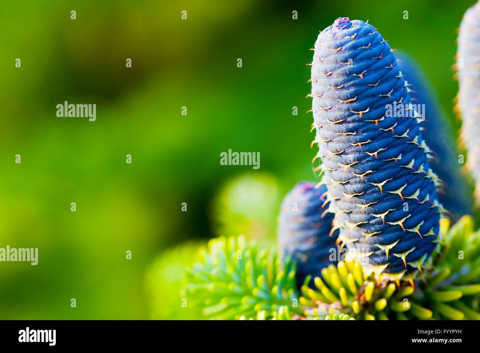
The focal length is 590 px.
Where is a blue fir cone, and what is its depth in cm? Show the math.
Pixel: (373, 151)
Edge pixels: (340, 19), (401, 274)
Size in pixels = sqrt((401 - 340)^2 + (274 - 19)^2) = 262 px
Physical size: about 6.3 cm
Distance from the camera = focal length * physical size / size in pixels = 590 * 6.3 / 262 = 14.2 cm
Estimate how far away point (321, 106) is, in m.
0.140
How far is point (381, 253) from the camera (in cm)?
14.8
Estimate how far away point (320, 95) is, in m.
0.140
